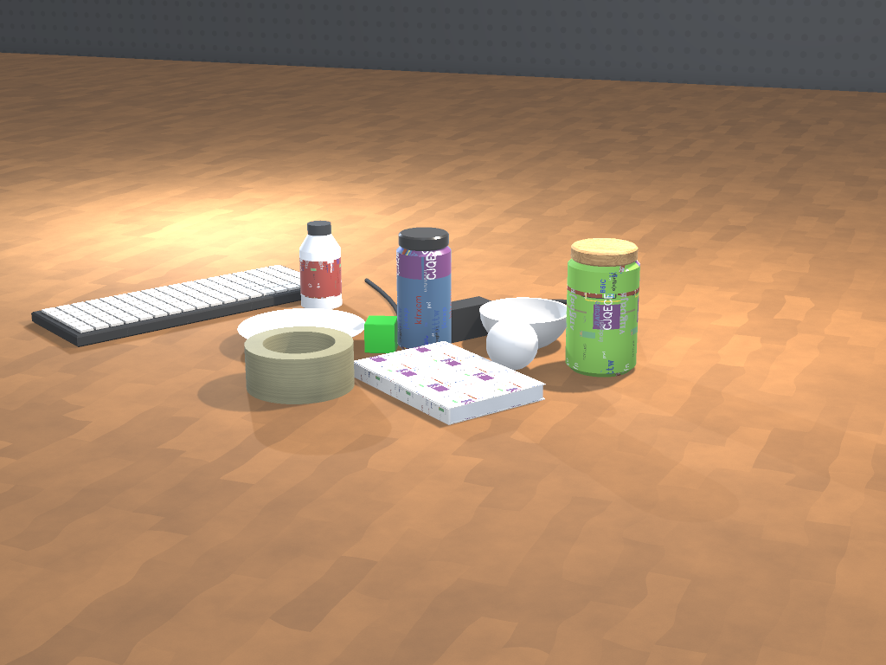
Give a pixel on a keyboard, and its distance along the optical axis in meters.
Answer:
(170,306), 1.641 meters

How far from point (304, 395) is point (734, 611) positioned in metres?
0.550

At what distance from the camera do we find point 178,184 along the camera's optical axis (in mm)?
2471

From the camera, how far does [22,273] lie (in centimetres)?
186.1

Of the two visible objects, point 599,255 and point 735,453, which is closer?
point 735,453

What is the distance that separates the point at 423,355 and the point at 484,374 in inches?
3.55

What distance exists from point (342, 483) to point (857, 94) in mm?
2860

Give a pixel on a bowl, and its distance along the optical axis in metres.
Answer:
[529,314], 1.581 metres

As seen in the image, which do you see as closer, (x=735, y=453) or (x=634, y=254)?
(x=735, y=453)

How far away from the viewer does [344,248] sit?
199.4cm

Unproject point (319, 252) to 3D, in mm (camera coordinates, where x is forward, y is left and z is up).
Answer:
(1661, 153, 99)

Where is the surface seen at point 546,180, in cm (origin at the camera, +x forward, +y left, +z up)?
(249.1, -19.2, 28.3)

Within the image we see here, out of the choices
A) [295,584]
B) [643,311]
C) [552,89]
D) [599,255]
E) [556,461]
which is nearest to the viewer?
[295,584]

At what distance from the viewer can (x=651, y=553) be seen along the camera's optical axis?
1.040 m

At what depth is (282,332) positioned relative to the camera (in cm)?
143.4

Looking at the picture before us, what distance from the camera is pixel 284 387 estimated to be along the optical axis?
1355mm

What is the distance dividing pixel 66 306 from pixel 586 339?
2.139ft

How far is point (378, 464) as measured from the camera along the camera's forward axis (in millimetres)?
1211

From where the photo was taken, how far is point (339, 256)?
168.2 cm
